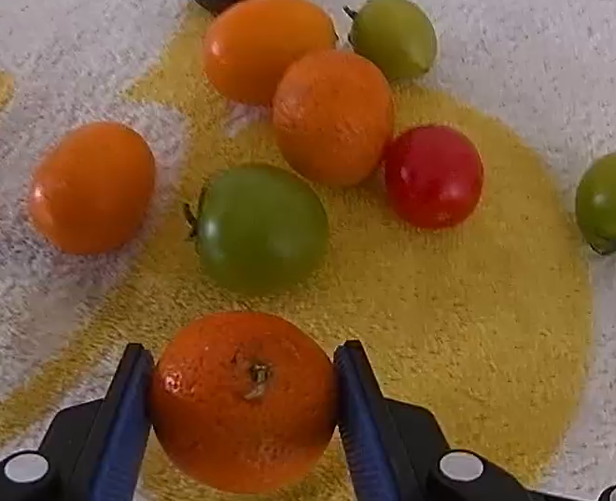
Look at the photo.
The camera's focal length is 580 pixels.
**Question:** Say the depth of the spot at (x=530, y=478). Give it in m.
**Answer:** around 0.132 m

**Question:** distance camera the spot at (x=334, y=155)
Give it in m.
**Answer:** around 0.151 m

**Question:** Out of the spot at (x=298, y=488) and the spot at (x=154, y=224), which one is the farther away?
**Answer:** the spot at (x=154, y=224)

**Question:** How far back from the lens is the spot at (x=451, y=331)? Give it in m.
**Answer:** around 0.150 m

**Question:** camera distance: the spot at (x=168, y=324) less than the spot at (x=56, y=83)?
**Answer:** yes

